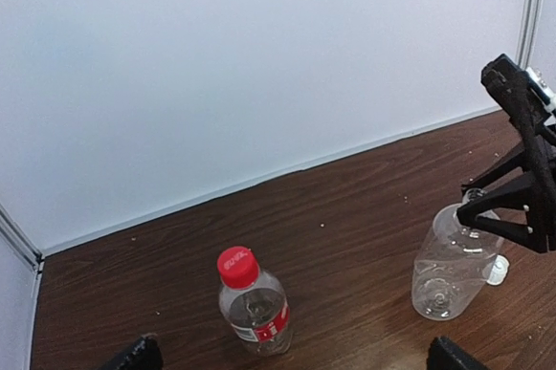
Operator: If the white cap at (494, 282) were moved halfway toward the bottle at (254, 304), would it then be left of the bottle at (254, 304) in the camera's view?
Robot: no
Operator: A tray lid slides in from the camera's right side. Which is hidden last: the white cap at (494, 282) or the bottle at (254, 304)?
Robot: the bottle
